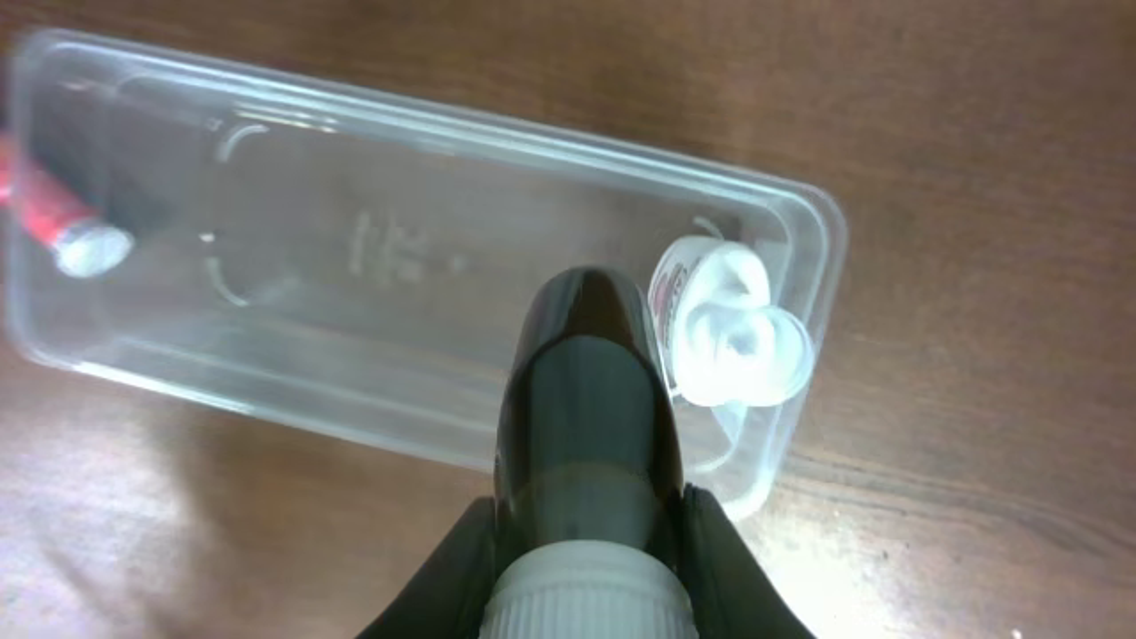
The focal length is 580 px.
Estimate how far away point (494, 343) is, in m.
0.33
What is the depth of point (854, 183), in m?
0.30
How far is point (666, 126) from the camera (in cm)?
29.8
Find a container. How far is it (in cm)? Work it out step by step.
Position in the image: (352, 220)
Edge pixels: (368, 442), (439, 105)
Apparent size = sqrt((439 - 368)**2 + (442 - 105)**2) = 344 px
Actual size ~ 19.7 cm
Depth = focal length * actual size / apparent size = 580 * 19.7 / 344 = 33.2 cm
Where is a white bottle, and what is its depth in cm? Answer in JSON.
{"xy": [735, 343], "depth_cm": 20.6}
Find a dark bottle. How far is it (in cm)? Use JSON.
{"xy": [590, 464], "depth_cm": 8.9}
